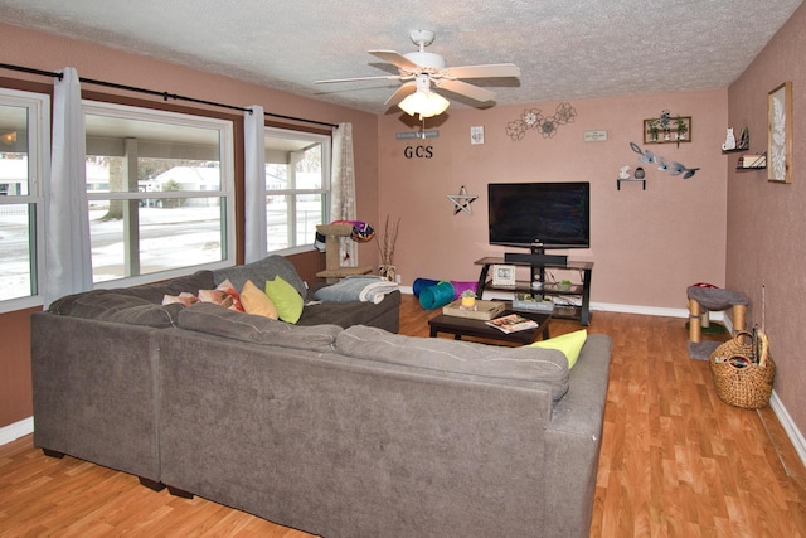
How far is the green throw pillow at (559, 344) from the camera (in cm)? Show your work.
Edges: (529, 345), (571, 369)
Actual size ≈ 19.7 cm
Apparent size = sqrt((571 - 529)^2 + (369 - 345)^2) = 48 px
Focal length ≈ 590 px
Depth = focal length * actual size / apparent size = 590 * 19.7 / 48 = 242.1 cm
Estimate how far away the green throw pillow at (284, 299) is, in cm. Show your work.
Edges: (275, 276), (298, 322)
Actual size ≈ 38.6 cm
Apparent size = sqrt((298 - 275)^2 + (322 - 276)^2) = 51 px
Depth = focal length * actual size / apparent size = 590 * 38.6 / 51 = 446.5 cm
